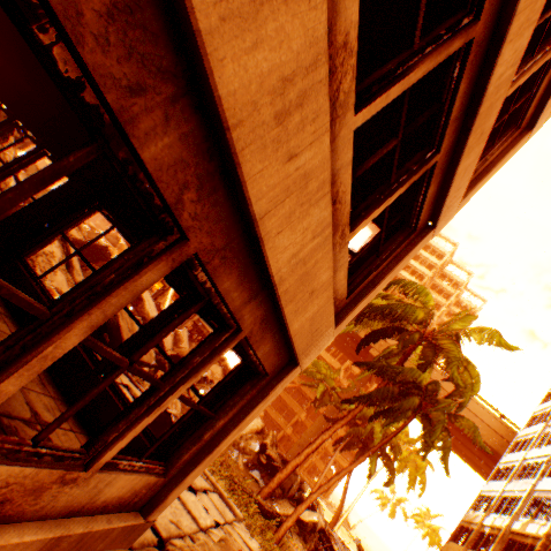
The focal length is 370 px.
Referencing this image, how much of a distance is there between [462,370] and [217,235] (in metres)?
16.0

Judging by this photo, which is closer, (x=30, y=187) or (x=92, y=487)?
(x=30, y=187)

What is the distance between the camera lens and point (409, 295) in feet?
51.7

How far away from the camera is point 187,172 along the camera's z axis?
1886mm

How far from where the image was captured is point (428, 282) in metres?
68.2

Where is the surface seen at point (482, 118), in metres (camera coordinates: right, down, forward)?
(2.39, -1.81, 4.03)

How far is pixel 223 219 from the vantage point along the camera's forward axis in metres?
2.28

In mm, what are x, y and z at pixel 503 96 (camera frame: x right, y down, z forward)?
(2670, -2095, 4077)

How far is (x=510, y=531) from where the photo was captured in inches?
829

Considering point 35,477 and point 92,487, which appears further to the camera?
point 92,487

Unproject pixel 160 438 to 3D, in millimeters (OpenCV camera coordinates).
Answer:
(-1107, 1611, 3760)

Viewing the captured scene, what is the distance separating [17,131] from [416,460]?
146ft

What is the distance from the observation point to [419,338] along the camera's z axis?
595 inches

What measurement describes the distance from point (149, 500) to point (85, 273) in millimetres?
10628

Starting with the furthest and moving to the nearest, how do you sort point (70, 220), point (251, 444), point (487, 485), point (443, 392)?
point (443, 392) > point (487, 485) > point (251, 444) > point (70, 220)

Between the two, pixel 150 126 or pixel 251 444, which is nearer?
pixel 150 126

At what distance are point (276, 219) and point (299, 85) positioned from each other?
823 mm

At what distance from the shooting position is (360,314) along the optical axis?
16.5m

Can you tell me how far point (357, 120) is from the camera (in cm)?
261

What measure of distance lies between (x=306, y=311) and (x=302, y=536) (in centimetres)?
1769

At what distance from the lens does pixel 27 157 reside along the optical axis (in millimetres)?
7820

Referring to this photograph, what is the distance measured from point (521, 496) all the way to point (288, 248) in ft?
99.1

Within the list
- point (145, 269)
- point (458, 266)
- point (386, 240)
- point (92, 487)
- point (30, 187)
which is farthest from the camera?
point (458, 266)
